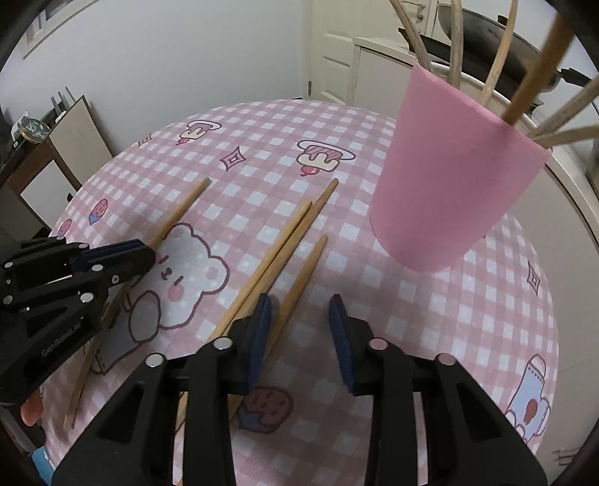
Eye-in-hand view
Can you tell me which is farther away, the surface at <250, 273> or the surface at <275, 124>?
the surface at <275, 124>
How far does the camera sit from the surface at <349, 310>?
124 mm
In this picture, how far from the camera is the surface at <291, 300>?
125 mm
What's the camera's distance to the surface at <379, 145>?
203 mm
Estimate the camera's range to the surface at <164, 95>.
990 mm
